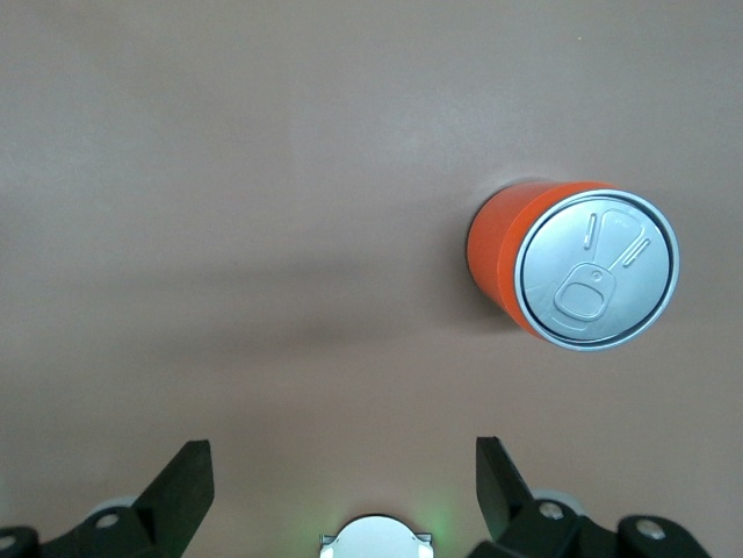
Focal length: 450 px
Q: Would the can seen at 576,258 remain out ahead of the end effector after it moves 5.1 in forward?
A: yes
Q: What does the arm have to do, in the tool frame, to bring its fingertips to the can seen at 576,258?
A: right by 0.217 m, up by 0.048 m and forward by 0.292 m
